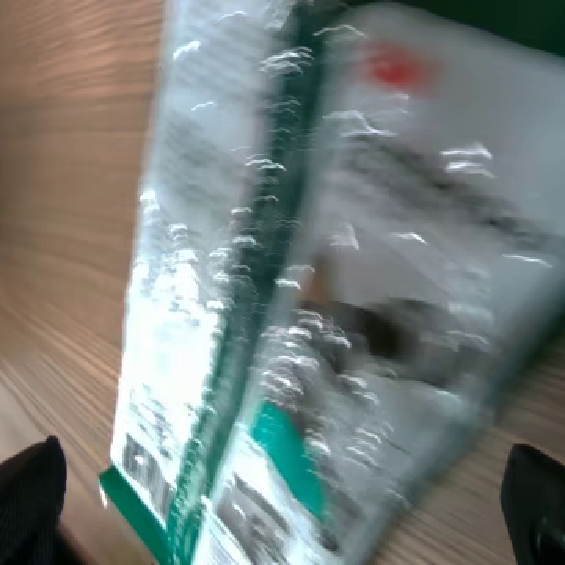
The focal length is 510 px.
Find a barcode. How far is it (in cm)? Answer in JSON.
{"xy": [140, 465], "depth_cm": 27.0}
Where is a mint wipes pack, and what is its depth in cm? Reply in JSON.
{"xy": [419, 154], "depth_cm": 11.5}
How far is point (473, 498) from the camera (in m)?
0.129
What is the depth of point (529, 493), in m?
0.084
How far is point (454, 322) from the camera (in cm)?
12.0
